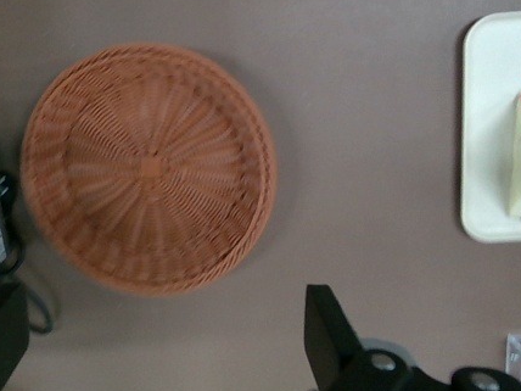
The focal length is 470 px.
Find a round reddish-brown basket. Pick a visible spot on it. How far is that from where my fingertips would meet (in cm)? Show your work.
Where the fingertips would meet: pixel (170, 290), depth ≈ 16.3 cm
Round reddish-brown basket: pixel (147, 171), depth ≈ 57.6 cm
Ahead = object depth - fingertip depth = 57.6 - 16.3 = 41.3 cm
Right of the fingertips ≈ -5.8 cm
Down from the fingertips ≈ -1.4 cm
Total distance = sqrt(ahead^2 + right^2 + down^2) = sqrt(41.3^2 + (-5.8)^2 + (-1.4)^2) = 41.7 cm
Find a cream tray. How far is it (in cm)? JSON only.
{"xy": [494, 84], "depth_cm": 53.7}
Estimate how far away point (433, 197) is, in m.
0.57
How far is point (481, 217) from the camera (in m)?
0.57
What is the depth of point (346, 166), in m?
0.57
